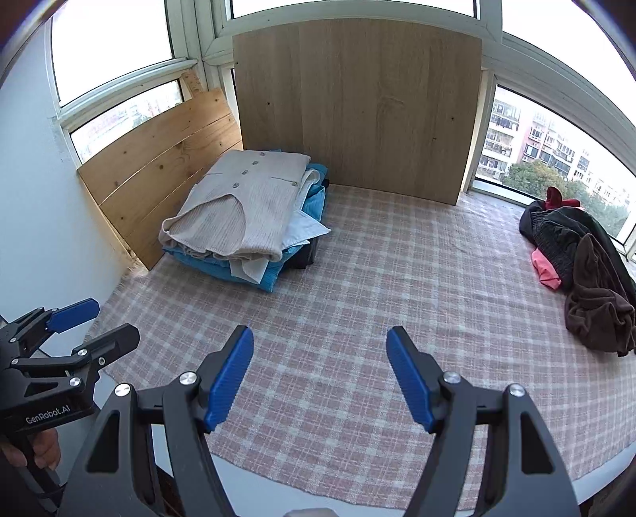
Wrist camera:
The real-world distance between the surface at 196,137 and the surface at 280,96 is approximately 9.1in.
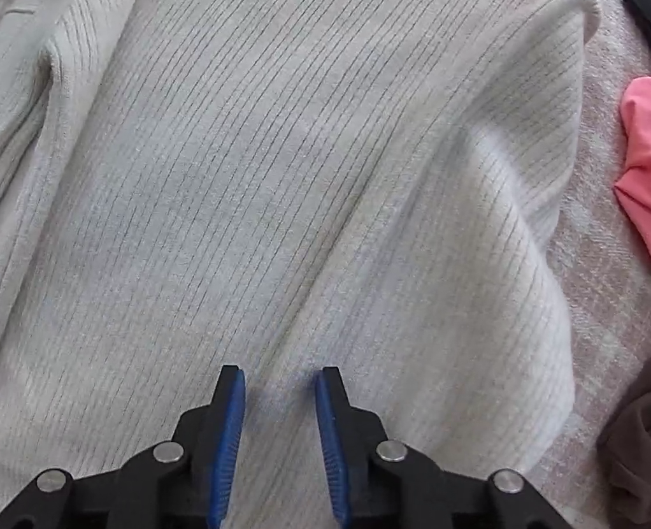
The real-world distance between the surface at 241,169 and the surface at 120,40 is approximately 3.0in.
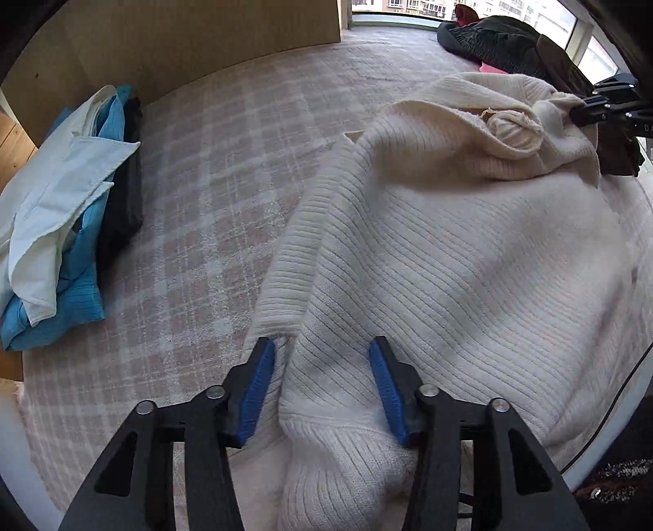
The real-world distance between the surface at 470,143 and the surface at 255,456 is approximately 9.3in.
